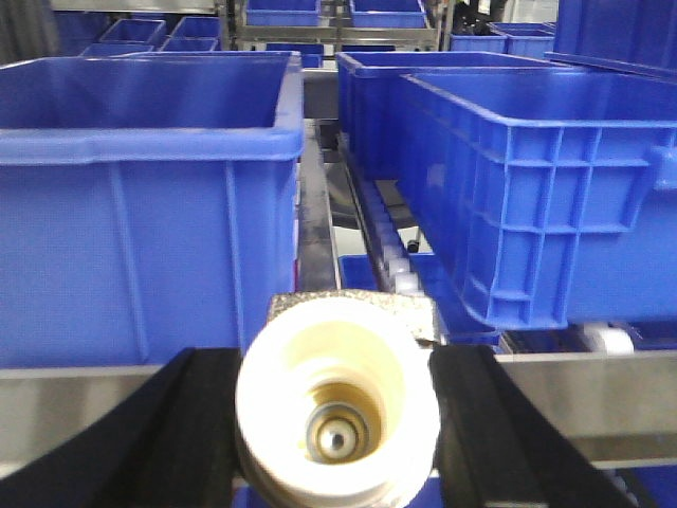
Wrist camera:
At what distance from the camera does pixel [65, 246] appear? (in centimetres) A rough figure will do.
about 32 cm

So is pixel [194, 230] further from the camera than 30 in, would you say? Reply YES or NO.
NO

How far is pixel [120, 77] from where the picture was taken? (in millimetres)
about 705 mm

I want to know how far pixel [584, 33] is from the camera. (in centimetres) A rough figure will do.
about 86 cm

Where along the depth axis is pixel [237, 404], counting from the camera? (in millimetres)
about 91 mm

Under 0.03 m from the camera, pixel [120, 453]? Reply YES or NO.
NO

